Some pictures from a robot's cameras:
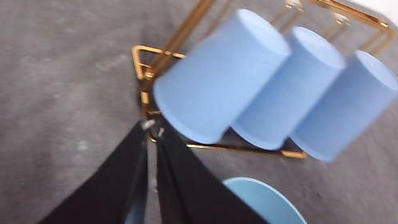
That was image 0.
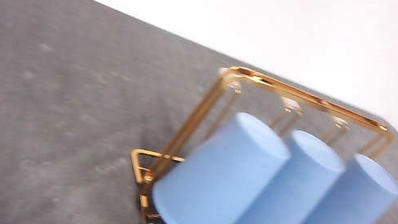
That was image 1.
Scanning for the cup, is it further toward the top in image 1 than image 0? no
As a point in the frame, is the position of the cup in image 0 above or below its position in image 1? above
